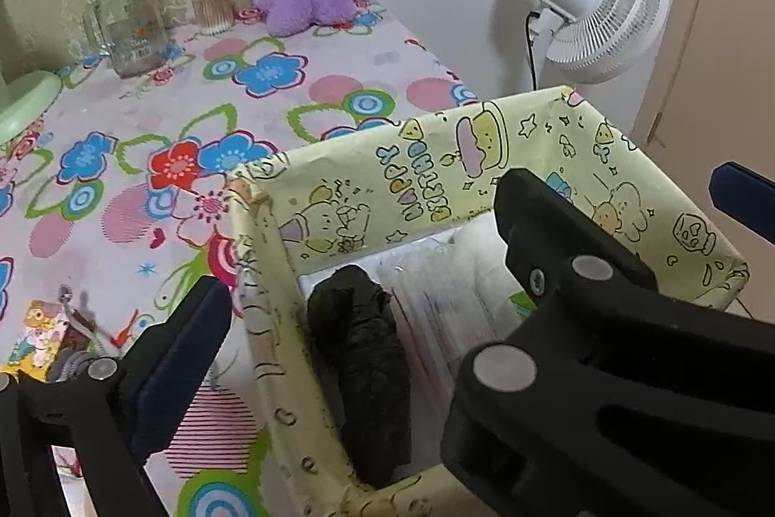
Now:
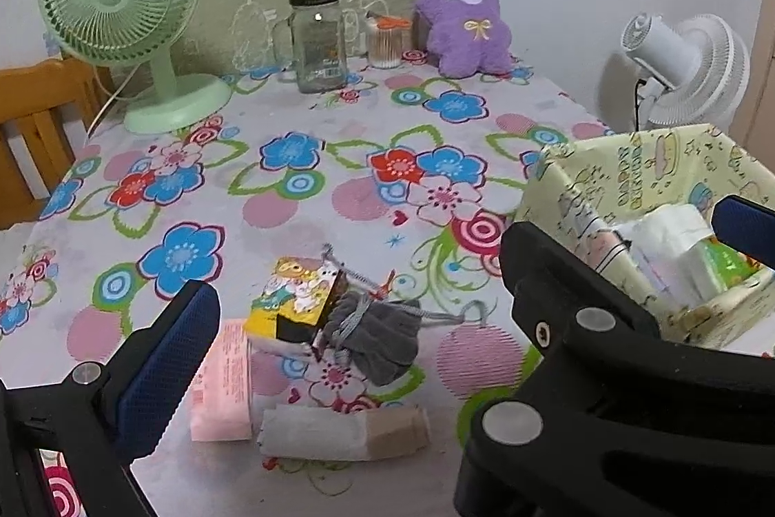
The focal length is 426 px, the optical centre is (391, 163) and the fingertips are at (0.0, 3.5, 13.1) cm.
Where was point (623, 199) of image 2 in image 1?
[411, 213]
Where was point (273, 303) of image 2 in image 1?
[16, 357]
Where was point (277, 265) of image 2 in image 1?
[27, 311]
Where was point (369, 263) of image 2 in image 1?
[116, 300]
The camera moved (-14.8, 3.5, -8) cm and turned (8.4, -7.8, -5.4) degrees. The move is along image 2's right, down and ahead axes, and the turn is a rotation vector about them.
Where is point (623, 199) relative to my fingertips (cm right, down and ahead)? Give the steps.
Same point in image 1: (411, 213)
Lens distortion: too large to triangulate
Estimated depth ≈ 30.6 cm
Right of the camera ≈ 18.7 cm
Down from the camera ≈ 2.9 cm
From the fingertips = (right, down, depth) − fingertips = (18.7, 2.9, 30.6) − (0.0, 3.5, 13.1) = (18.7, -0.6, 17.5) cm
Between the fingers? no
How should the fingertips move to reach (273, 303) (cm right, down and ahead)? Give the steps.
Same point in image 1: (16, 357)
Lens distortion: too large to triangulate
Estimated depth ≈ 26.0 cm
Right of the camera ≈ -7.7 cm
Down from the camera ≈ 9.1 cm
From the fingertips = (right, down, depth) − fingertips = (-7.7, 9.1, 26.0) − (0.0, 3.5, 13.1) = (-7.7, 5.6, 12.9) cm
Between the fingers? no
